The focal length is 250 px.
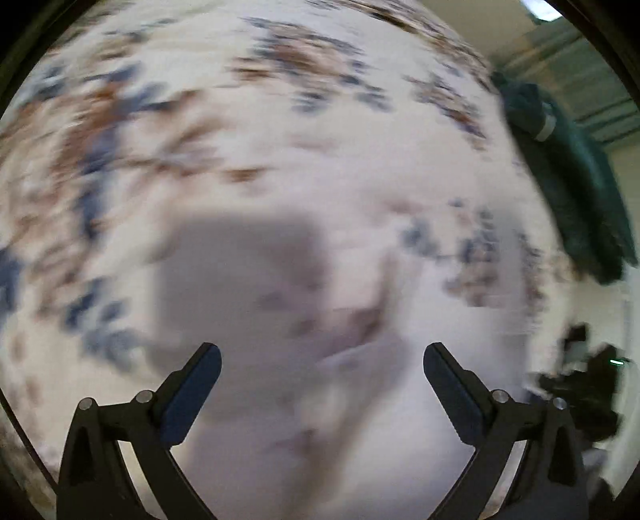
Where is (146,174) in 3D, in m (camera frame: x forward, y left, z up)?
(0.125, 0.117, 0.065)

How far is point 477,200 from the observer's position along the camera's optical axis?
10.98 inches

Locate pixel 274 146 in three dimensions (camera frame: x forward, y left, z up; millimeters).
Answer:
(165, 35, 94)

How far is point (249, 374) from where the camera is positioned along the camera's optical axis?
0.445ft

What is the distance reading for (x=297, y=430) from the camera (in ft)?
0.461

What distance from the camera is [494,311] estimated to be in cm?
25.8

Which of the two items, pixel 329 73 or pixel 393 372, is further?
pixel 329 73

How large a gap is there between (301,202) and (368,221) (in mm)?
56

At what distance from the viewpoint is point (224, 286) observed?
0.138 meters

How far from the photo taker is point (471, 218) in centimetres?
26.3

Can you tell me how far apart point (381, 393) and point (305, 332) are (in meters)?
0.081

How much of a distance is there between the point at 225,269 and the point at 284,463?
139 millimetres

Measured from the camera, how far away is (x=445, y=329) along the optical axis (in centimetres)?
21.0

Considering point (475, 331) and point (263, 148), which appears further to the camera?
point (475, 331)

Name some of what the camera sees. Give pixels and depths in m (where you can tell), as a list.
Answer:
- floral blanket [280, 120]: 0.171 m
- dark green cloth [576, 176]

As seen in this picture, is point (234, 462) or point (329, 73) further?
point (329, 73)

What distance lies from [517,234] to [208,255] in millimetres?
471

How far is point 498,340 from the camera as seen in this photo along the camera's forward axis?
0.841 feet
